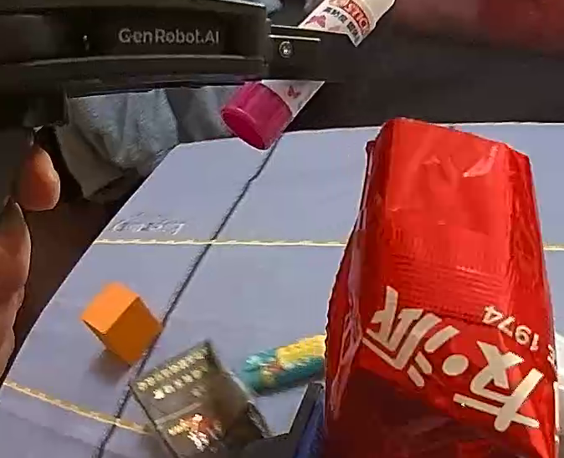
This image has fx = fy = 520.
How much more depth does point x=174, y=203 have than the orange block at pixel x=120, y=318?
15 cm
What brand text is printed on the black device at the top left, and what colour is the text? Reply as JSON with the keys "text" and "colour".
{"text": "GenRobot.AI", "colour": "white"}
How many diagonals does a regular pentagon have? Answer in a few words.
Five diagonals
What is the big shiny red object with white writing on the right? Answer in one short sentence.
It is a shiny red packet or bag with white Chinese characters and the number 1974 on it.
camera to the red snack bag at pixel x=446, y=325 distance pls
7 cm
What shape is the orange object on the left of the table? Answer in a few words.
A cube-like block
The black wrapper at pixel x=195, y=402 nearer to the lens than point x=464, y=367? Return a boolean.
false
